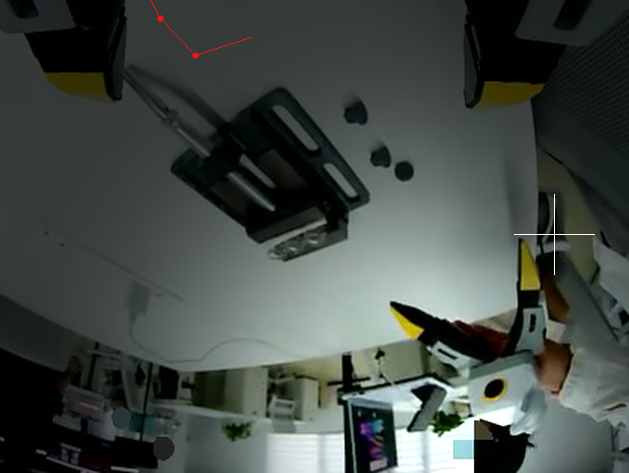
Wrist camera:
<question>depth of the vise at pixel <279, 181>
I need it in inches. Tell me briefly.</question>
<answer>10.6 inches, roughly.</answer>
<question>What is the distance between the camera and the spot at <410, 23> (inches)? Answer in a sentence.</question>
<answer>It's roughly 7.0 inches from the lens.</answer>
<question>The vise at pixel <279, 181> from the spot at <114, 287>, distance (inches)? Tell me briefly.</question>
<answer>roughly 17.0 inches</answer>
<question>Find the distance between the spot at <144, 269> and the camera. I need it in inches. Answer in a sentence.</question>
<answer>The spot at <144, 269> sits about 17.5 inches away.</answer>
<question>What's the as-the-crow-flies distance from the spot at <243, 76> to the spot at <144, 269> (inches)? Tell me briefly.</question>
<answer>approx 14.0 inches</answer>
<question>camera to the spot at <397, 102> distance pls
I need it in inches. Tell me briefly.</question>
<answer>Depth: 9.1 inches.</answer>
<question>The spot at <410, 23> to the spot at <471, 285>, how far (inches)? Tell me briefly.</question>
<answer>Roughly 17.0 inches in a straight line.</answer>
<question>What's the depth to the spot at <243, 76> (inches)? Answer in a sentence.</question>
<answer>I'd estimate 8.4 inches.</answer>
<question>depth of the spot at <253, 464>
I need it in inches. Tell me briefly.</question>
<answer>175.0 inches from the camera.</answer>
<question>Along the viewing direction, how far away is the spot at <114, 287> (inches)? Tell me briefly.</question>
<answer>Looks like 19.8 inches.</answer>
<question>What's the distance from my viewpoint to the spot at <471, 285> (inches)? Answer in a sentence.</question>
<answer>I'd say 19.2 inches.</answer>
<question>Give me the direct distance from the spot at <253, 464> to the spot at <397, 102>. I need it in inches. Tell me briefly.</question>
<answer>Somewhere around 234.1 inches.</answer>
